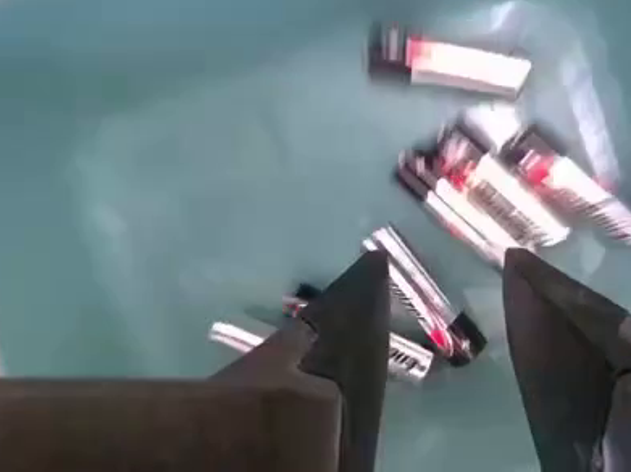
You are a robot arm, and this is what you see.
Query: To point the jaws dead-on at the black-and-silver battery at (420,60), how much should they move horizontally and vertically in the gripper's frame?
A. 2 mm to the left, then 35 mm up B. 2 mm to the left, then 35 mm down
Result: A
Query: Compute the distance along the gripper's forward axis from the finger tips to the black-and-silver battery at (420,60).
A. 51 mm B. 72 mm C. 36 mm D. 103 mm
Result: B
